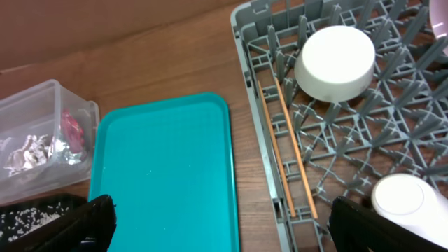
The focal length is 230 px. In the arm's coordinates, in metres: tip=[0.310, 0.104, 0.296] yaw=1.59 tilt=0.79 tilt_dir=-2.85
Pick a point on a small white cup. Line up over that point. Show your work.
Small white cup: at (401, 203)
Going straight down, the gripper lands at: (269, 203)
Error right in the picture ≈ 0.142 m
Error up in the picture ≈ 0.002 m
Picture right, in the arm's axes = (cos(yaw), sin(yaw)) = (cos(1.59), sin(1.59)) = (-0.019, 1.000)
Picture up, in the arm's axes = (-sin(yaw), cos(yaw)) = (-1.000, -0.019)
Move = error right × picture right + error up × picture up = 0.142 × (-0.019, 1.000) + 0.002 × (-1.000, -0.019) = (-0.005, 0.142) m
New position = tip + move = (0.310, 0.104) + (-0.005, 0.142) = (0.305, 0.246) m
Length of the move = √((-0.005)² + 0.142²) = 0.142 m
Already lined up (within 0.02 m)? 0.142 ≥ 0.02, so no
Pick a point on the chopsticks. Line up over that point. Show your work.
Chopsticks: at (295, 145)
Going straight down, the gripper lands at: (269, 203)
Error right in the picture ≈ 0.046 m
Error up in the picture ≈ 0.089 m
Picture right, in the arm's axes = (cos(yaw), sin(yaw)) = (cos(1.59), sin(1.59)) = (-0.019, 1.000)
Picture up, in the arm's axes = (-sin(yaw), cos(yaw)) = (-1.000, -0.019)
Move = error right × picture right + error up × picture up = 0.046 × (-0.019, 1.000) + 0.089 × (-1.000, -0.019) = (-0.090, 0.044) m
New position = tip + move = (0.310, 0.104) + (-0.090, 0.044) = (0.220, 0.148) m
Length of the move = √((-0.090)² + 0.044²) = 0.100 m
Already lined up (within 0.02 m)? 0.100 ≥ 0.02, so no
